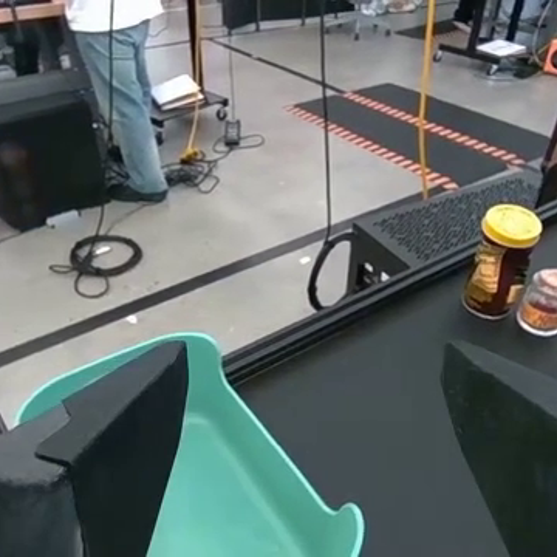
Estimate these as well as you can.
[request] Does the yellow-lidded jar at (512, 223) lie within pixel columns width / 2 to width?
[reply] yes
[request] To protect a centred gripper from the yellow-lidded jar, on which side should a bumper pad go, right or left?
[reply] right
